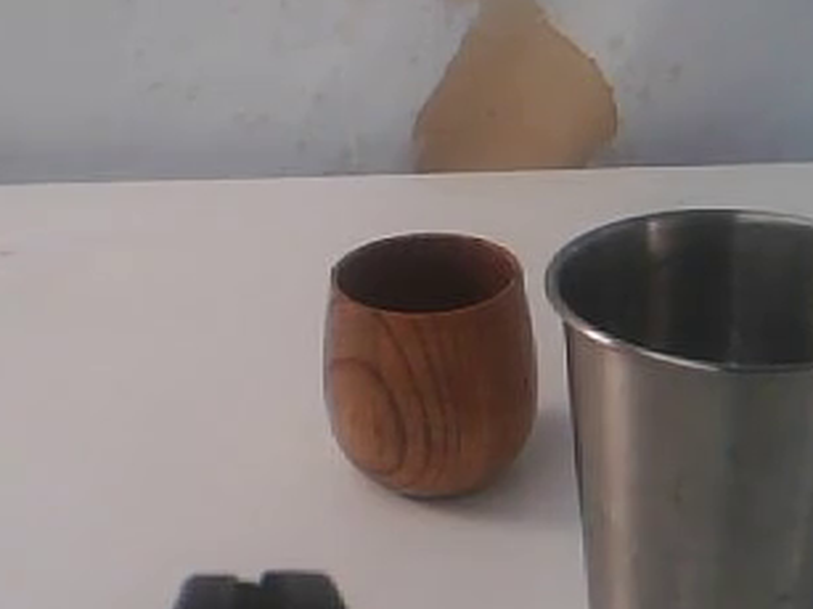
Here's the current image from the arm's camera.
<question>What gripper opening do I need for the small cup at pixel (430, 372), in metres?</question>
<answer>About 0.070 metres across.</answer>
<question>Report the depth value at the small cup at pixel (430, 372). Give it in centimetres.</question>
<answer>About 42.1 centimetres.</answer>
